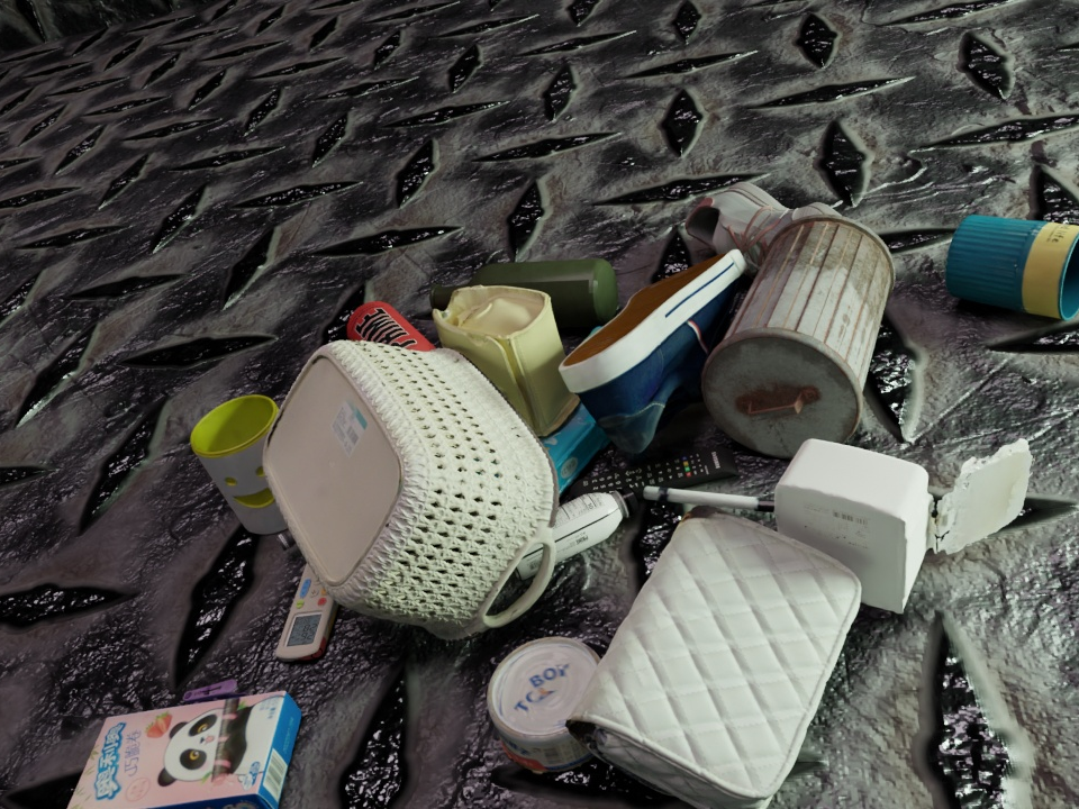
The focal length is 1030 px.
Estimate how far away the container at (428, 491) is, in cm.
80.8
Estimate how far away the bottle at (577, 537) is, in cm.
84.3
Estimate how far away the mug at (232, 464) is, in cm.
96.2
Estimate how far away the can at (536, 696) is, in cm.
71.4
